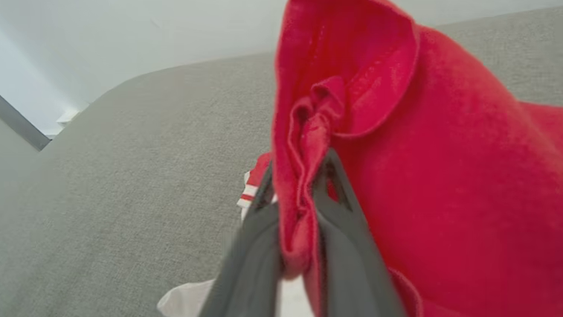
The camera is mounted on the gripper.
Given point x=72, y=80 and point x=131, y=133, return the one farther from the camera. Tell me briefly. That's point x=72, y=80.
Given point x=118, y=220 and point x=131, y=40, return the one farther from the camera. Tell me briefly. That's point x=131, y=40.
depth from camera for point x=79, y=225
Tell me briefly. Its depth is about 14.0 inches.
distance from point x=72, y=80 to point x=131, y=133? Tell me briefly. Roughly 27.4 inches in a straight line.
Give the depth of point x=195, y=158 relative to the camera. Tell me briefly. It's 13.3 inches away.
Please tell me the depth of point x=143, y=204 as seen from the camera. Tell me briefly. Approximately 12.8 inches.
